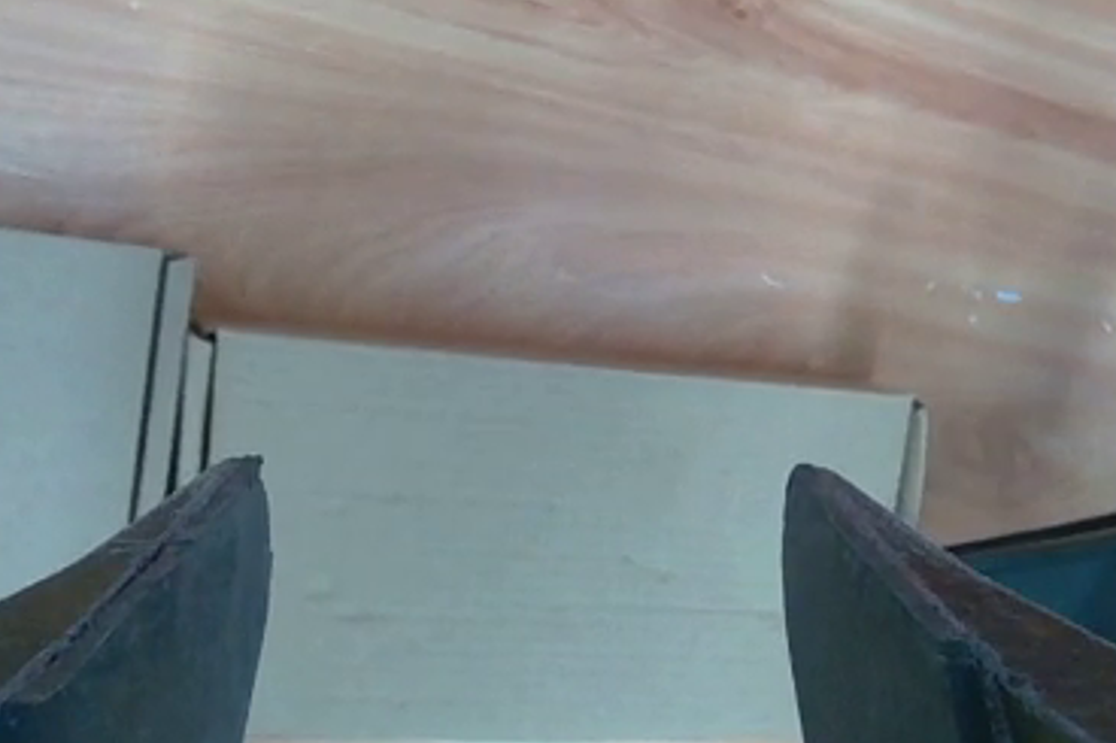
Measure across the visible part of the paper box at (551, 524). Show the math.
Real size ~ 9.0 cm
Edge pixels: (531, 741), (567, 367)
Size in pixels = sqrt((567 - 531)**2 + (741 - 367)**2) = 376 px
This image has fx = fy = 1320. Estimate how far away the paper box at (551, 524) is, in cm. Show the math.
Distance from the camera = focal length * real size / size in pixels = 1320 * 9.0 / 376 = 31.6 cm
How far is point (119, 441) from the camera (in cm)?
27.6
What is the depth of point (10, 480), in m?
0.27
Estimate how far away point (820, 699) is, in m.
0.13
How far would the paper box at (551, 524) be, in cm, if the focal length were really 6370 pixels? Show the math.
Distance from the camera = focal length * real size / size in pixels = 6370 * 9.0 / 376 = 152.5 cm
